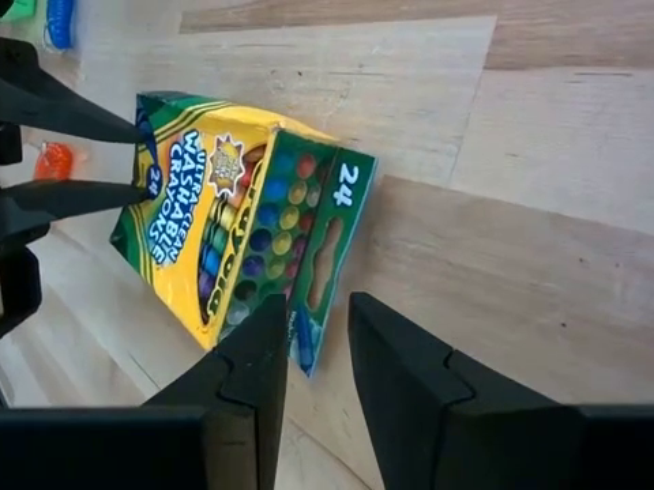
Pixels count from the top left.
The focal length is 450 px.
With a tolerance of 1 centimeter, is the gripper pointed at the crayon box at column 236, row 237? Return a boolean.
false
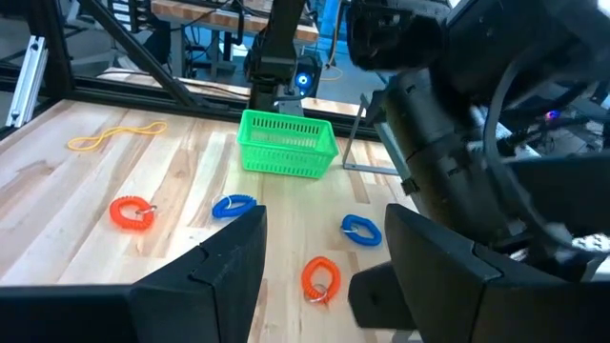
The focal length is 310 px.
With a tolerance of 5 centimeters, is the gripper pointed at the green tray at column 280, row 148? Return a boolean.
false
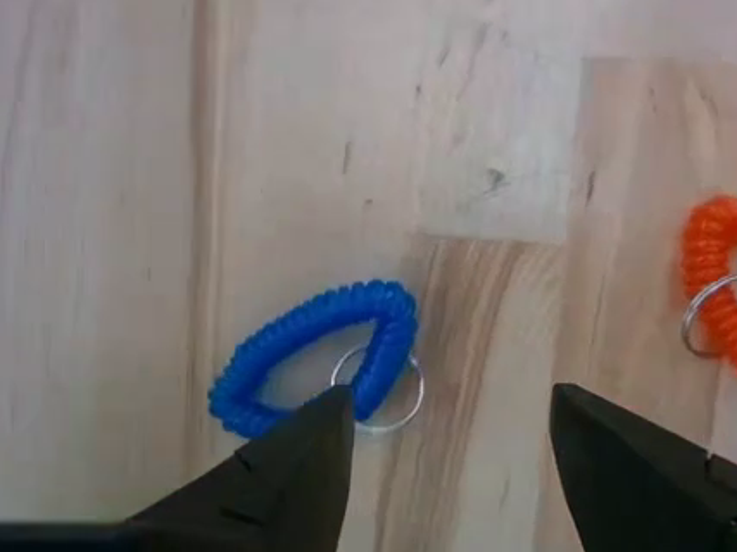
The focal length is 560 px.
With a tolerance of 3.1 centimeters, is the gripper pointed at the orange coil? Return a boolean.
false
